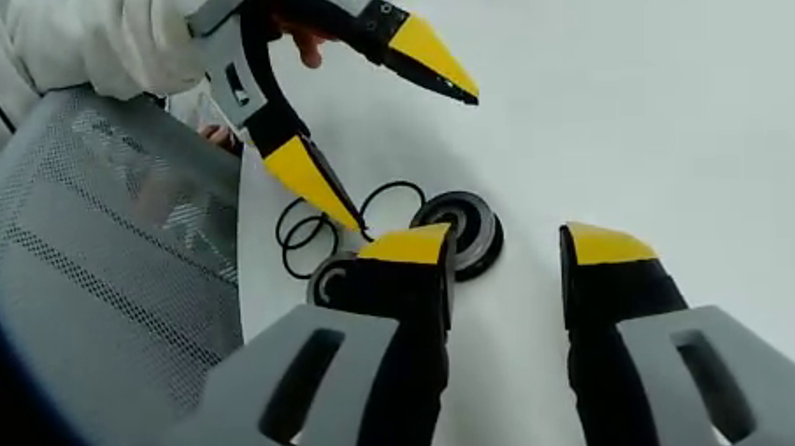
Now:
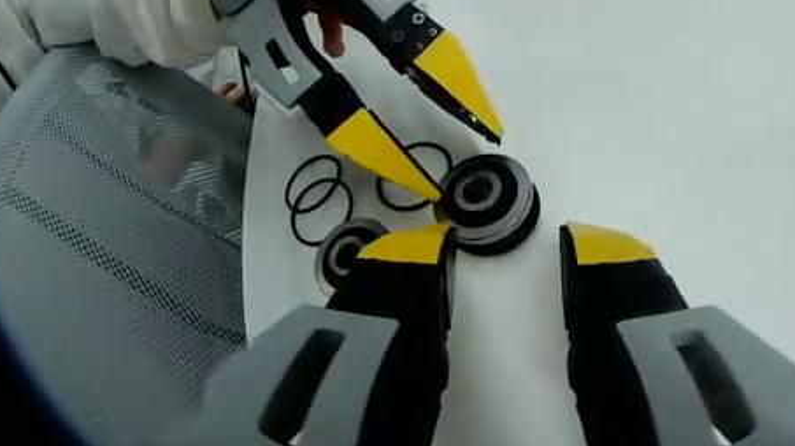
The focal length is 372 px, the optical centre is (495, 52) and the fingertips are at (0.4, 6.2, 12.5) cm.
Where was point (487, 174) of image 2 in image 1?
[454, 210]
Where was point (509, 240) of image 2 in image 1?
[477, 266]
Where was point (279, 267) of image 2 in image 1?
[273, 297]
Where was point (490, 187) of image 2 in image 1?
[457, 220]
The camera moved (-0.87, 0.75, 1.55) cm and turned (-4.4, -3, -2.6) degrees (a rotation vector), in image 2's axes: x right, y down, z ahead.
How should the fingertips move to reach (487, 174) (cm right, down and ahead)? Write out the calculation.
Match in image 1: (454, 210)
Lens distortion: too large to triangulate
Estimated depth ≈ 14.3 cm
Right of the camera ≈ -0.3 cm
Down from the camera ≈ 4.9 cm
From the fingertips = (right, down, depth) - fingertips = (-0.3, 4.9, 14.3) - (0.4, 6.2, 12.5) = (-0.7, -1.3, 1.8) cm
Between the fingers? no
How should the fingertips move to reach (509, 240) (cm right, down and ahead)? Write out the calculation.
Match in image 1: (477, 266)
Lens distortion: too large to triangulate
Estimated depth ≈ 12.8 cm
Right of the camera ≈ 0.6 cm
Down from the camera ≈ 7.1 cm
From the fingertips = (right, down, depth) - fingertips = (0.6, 7.1, 12.8) - (0.4, 6.2, 12.5) = (0.2, 0.9, 0.3) cm
Between the fingers? yes
